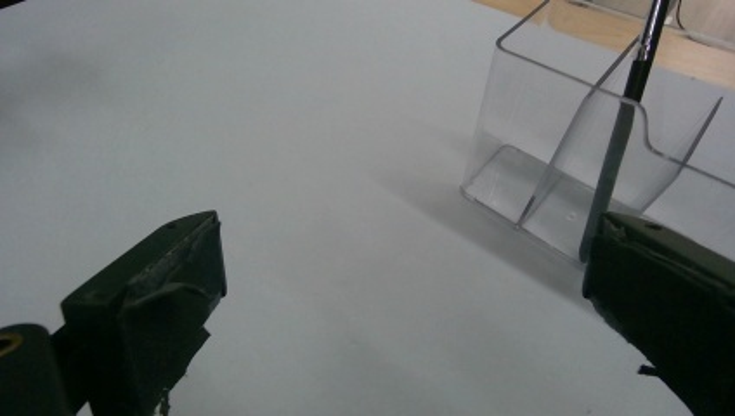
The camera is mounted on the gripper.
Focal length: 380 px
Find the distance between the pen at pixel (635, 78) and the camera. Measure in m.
0.167 meters

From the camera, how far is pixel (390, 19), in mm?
366 millimeters

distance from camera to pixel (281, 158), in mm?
264 millimeters

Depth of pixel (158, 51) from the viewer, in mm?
350 millimeters

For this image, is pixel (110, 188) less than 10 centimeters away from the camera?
no

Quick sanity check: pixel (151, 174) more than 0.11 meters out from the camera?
yes

